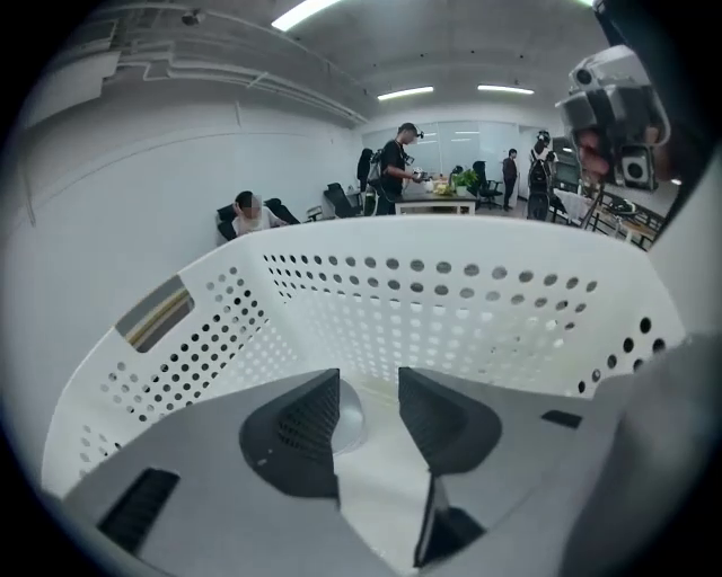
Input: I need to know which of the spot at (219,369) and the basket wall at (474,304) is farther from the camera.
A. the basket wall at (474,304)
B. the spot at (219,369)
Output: B. the spot at (219,369)
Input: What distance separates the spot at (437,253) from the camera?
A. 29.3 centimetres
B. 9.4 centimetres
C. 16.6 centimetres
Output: B. 9.4 centimetres
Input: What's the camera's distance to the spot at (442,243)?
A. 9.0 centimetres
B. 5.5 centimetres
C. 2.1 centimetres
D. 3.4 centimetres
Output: A. 9.0 centimetres
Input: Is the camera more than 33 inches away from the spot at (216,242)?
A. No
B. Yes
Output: B. Yes
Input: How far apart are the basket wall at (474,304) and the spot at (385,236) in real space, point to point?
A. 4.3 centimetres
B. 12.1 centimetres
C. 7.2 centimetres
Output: C. 7.2 centimetres
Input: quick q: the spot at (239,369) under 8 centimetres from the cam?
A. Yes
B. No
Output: B. No
